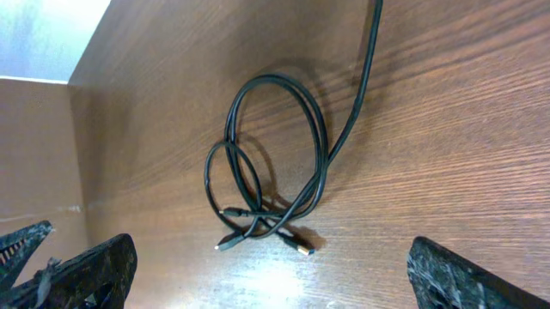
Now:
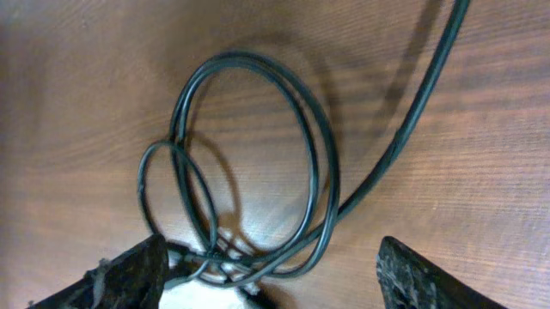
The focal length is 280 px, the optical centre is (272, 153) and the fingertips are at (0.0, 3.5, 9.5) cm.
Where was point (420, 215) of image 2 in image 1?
[382, 150]
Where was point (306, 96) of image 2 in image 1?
[306, 94]
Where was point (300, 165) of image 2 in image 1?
[309, 139]
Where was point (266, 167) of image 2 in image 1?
[288, 146]
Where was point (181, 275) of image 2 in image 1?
[239, 234]
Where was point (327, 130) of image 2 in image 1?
[320, 113]
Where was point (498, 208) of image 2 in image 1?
[422, 134]
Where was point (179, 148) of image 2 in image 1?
[231, 145]
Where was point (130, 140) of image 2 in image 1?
[197, 150]
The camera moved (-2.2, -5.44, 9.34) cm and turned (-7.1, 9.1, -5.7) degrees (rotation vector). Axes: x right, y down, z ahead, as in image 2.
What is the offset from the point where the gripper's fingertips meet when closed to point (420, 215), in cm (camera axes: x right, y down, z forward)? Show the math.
Same point in image 1: (382, 150)
Lens distortion: small
With the camera's turn undone = (382, 150) rotated by (7.1, -9.1, 5.7) degrees = (335, 124)
Parallax in y = 124 − 215 = -91 px
Pixels from centre = 124 − 153 = -29 px
Depth = (focal length × move down − pixels from centre × move ahead) ÷ parallax = (280 × (-5.44) − (-29) × 9.34) ÷ (-91) = (-1523.2 − (-270.86)) ÷ (-91) = -1252.34 ÷ (-91) = 13.8 cm
Right of the camera = (x − centre x) × depth ÷ focal length = (420 − 272) × 13.8 ÷ 280 = 7.3 cm
Down from the camera = (y − centre y) × depth ÷ focal length = (215 − 153) × 13.8 ÷ 280 = 3.1 cm
Offset = (right, down, depth) − fingertips = (7.3, 3.1, 13.8) − (0.0, 3.5, 9.5) = (7.3, -0.4, 4.3) cm
Between the fingers? no
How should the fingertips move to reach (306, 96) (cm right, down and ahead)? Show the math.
Same point in image 1: (306, 94)
Lens distortion: small
With the camera's turn undone = (306, 94) rotated by (7.1, -9.1, 5.7) degrees = (269, 59)
Parallax in x = 269 − 306 = -37 px
Pixels from centre = 269 − 272 = -3 px
Depth = (focal length × move right − pixels from centre × move ahead) ÷ parallax = (280 × (-2.2) − (-3) × 9.34) ÷ (-37) = (-616 − (-28.02)) ÷ (-37) = -587.98 ÷ (-37) = 15.9 cm
Right of the camera = (x − centre x) × depth ÷ focal length = (306 − 272) × 15.9 ÷ 280 = 1.9 cm
Down from the camera = (y − centre y) × depth ÷ focal length = (96 − 153) × 15.9 ÷ 280 = -3.2 cm
Offset = (right, down, depth) − fingertips = (1.9, -3.2, 15.9) − (0.0, 3.5, 9.5) = (1.9, -6.7, 6.4) cm
Between the fingers? no
